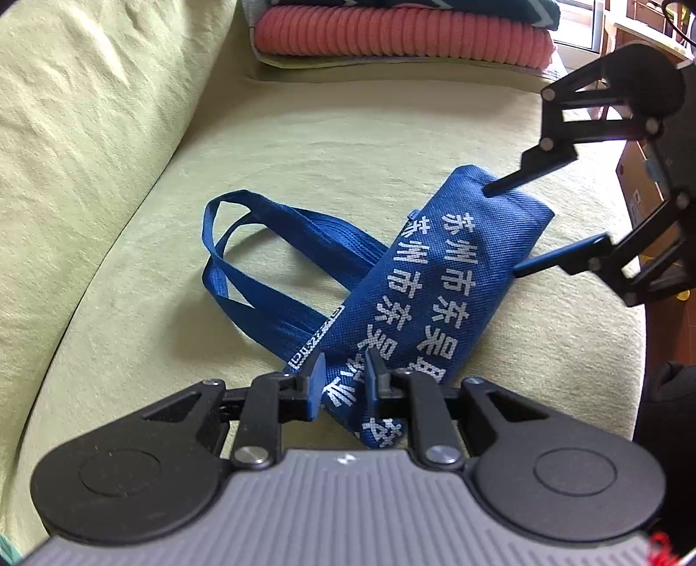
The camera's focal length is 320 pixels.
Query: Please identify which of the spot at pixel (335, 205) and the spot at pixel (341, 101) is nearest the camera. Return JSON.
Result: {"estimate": "spot at pixel (335, 205)"}
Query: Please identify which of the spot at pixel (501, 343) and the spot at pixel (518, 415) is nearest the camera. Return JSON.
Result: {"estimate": "spot at pixel (518, 415)"}
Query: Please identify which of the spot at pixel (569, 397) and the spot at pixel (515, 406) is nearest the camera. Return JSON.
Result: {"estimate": "spot at pixel (515, 406)"}
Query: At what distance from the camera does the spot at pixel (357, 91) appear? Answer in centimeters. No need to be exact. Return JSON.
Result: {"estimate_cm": 44}
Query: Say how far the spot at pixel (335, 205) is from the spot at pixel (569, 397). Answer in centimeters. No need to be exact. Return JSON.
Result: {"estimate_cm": 26}
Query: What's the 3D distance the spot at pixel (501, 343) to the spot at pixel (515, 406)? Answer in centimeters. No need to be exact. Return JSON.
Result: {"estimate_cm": 14}
